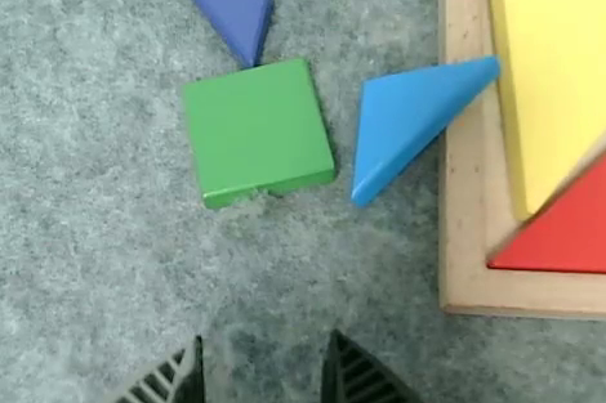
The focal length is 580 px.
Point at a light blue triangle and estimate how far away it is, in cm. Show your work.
Position in the image: (409, 121)
Edges: (374, 78), (432, 138)
Apparent size = sqrt((432 - 374)^2 + (138 - 78)^2) = 83 px
Actual size: about 2.3 cm
Distance from the camera = focal length * actual size / apparent size = 580 * 2.3 / 83 = 16.1 cm
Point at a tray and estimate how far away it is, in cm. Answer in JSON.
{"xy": [459, 165], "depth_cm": 14.8}
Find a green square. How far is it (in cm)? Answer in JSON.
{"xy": [258, 129], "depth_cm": 15.4}
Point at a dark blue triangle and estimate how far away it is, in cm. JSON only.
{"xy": [234, 3], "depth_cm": 16.4}
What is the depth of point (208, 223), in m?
0.160
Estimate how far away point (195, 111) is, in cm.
15.8
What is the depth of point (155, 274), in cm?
15.9
